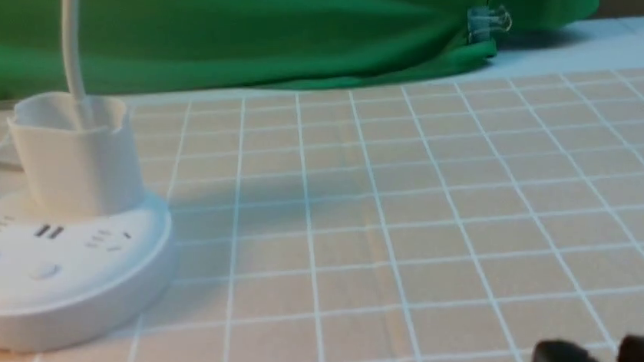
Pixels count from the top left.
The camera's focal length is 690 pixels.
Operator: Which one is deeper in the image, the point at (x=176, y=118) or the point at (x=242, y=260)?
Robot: The point at (x=176, y=118)
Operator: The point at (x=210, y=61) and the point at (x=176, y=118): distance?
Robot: Approx. 7.7 cm
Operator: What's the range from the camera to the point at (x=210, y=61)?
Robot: Approx. 65.0 cm
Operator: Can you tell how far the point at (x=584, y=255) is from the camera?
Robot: Approx. 41.3 cm
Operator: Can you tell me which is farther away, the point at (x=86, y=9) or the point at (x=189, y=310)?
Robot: The point at (x=86, y=9)
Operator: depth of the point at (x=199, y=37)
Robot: Approx. 63.9 cm
